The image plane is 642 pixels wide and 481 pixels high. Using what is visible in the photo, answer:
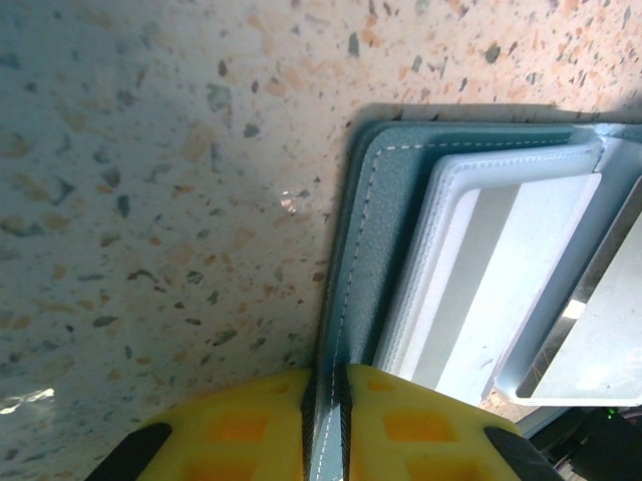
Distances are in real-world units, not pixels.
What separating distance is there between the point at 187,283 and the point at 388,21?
4.9cm

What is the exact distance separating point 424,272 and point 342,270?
0.016 metres

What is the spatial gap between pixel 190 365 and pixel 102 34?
0.053 meters

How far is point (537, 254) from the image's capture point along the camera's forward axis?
3.83 inches

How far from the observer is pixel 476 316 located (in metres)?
0.098

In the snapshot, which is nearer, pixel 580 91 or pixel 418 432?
pixel 418 432

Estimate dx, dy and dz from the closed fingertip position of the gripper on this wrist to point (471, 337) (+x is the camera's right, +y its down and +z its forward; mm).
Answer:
(39, -9, 9)

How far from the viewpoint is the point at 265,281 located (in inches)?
2.72

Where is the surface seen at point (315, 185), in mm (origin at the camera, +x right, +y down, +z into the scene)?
(-1, -9, 64)

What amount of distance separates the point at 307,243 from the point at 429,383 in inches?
2.39

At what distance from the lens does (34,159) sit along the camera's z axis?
0.042 m

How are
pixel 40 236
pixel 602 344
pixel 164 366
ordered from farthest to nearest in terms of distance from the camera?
1. pixel 602 344
2. pixel 164 366
3. pixel 40 236

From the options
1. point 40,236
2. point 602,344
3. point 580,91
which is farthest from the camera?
point 602,344

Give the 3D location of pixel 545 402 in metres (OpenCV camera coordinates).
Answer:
(0.083, 0.060, 0.144)

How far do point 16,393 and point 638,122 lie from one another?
161mm

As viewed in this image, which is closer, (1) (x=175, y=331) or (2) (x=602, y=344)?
(1) (x=175, y=331)

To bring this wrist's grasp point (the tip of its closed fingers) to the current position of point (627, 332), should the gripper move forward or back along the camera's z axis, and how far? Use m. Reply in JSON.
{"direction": "forward", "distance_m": 0.038}

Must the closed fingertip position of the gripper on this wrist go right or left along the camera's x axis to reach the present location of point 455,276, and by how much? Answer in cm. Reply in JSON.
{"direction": "right", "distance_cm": 2.7}

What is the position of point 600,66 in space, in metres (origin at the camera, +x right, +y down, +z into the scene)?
(0.065, -0.040, 0.090)

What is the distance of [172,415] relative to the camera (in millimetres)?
65

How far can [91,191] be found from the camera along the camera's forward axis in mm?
47

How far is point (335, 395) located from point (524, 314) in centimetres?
6.2

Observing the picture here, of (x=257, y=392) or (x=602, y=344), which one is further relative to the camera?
(x=602, y=344)

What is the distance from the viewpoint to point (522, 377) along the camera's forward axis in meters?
0.132

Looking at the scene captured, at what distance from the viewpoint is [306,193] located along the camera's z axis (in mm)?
64

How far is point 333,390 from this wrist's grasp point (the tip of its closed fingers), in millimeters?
4

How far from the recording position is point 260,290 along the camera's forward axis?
69 mm
